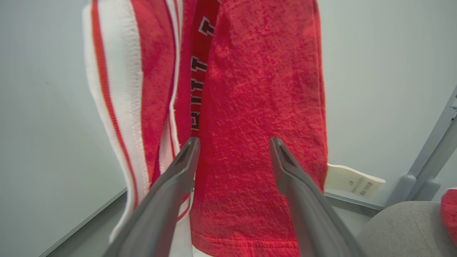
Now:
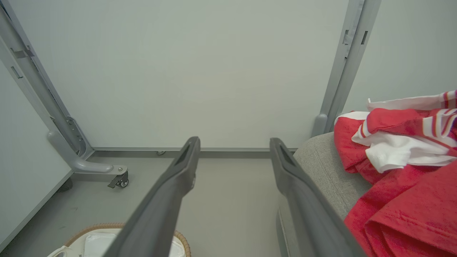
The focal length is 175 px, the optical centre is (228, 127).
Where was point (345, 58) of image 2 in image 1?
[449, 121]
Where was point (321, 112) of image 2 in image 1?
[409, 172]
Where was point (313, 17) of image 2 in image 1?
[419, 75]
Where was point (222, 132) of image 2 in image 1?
hidden
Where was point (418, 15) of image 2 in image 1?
out of view
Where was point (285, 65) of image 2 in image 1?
[376, 116]
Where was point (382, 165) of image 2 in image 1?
out of view
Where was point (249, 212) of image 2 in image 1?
out of view
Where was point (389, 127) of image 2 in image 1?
out of view
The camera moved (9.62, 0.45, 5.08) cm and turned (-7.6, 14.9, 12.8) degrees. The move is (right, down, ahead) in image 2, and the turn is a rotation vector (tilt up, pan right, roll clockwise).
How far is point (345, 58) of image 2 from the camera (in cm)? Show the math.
Match in image 1: (449, 121)
Lens distortion: too large to triangulate
Depth by eye ≈ 51.7 cm
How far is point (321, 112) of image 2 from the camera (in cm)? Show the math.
Match in image 1: (409, 172)
Lens distortion: too large to triangulate
Depth by eye ≈ 61.1 cm
